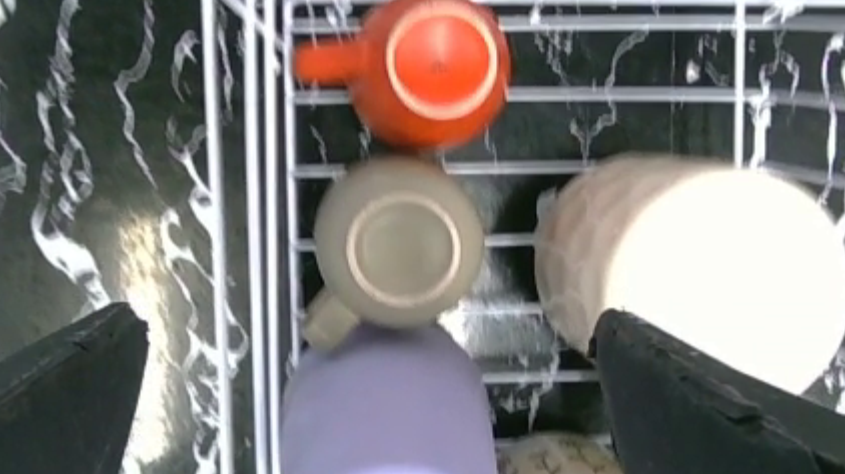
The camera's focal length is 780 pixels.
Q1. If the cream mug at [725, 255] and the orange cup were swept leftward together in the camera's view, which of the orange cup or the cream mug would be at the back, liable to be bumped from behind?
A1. The cream mug

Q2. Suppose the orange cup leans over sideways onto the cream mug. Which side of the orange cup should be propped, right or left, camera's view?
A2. Right

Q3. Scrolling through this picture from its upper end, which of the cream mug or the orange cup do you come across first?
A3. The orange cup

